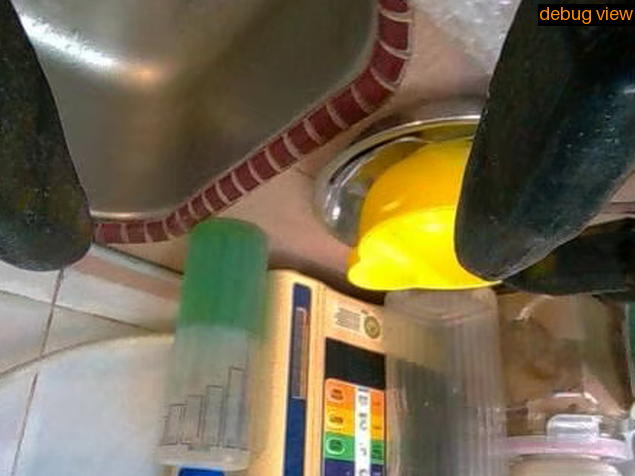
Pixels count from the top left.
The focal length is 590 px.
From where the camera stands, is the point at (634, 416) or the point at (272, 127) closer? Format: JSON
{"value": "point at (272, 127)"}
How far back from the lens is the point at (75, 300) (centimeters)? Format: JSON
{"value_cm": 51}
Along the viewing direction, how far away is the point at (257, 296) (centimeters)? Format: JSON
{"value_cm": 41}
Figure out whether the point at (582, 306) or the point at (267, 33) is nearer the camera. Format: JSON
{"value": "point at (267, 33)"}
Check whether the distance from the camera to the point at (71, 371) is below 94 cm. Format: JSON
{"value": true}
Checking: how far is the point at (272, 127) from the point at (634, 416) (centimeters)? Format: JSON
{"value_cm": 37}
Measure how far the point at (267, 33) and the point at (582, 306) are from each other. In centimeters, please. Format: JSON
{"value_cm": 32}
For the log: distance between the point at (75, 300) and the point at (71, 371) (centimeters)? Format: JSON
{"value_cm": 6}
